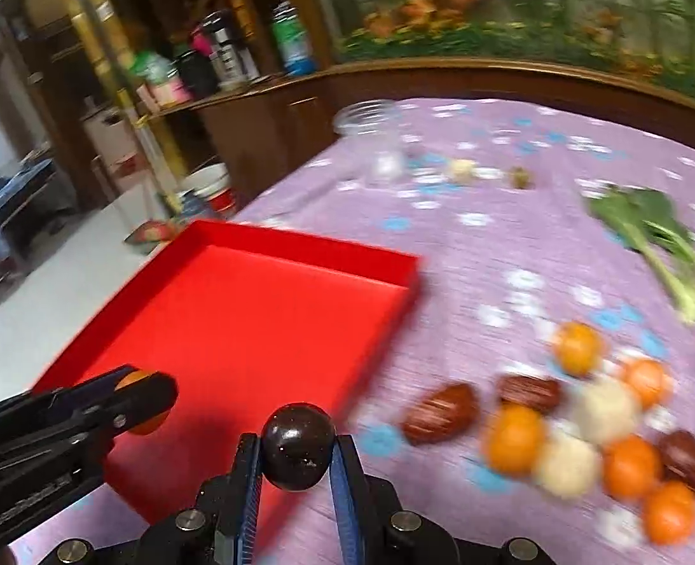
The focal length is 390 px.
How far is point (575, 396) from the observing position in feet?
0.621

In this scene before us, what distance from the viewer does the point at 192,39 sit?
5.385ft

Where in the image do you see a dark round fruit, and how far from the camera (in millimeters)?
(297,446), 103 millimeters

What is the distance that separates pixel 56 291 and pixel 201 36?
1878mm

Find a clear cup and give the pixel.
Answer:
(371,124)

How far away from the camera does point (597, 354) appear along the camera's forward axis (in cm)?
19.7

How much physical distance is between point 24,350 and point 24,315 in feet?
1.584

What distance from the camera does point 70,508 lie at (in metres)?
0.185

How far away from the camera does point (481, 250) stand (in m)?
0.318

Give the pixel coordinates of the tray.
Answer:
[247,312]

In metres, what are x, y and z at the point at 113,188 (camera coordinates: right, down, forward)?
(-2.191, -0.992, 3.207)

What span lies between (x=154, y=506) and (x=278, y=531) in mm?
83

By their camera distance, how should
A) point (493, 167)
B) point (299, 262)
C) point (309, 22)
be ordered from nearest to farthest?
point (299, 262) < point (493, 167) < point (309, 22)

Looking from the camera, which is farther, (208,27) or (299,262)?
(208,27)

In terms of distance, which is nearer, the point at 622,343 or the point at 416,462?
the point at 416,462

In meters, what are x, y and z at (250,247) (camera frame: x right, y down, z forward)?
(-0.089, -0.034, 0.356)

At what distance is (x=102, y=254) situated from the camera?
229.8cm

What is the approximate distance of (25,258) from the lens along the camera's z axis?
2.736m

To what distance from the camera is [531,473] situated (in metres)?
0.163

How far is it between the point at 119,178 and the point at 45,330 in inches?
92.51
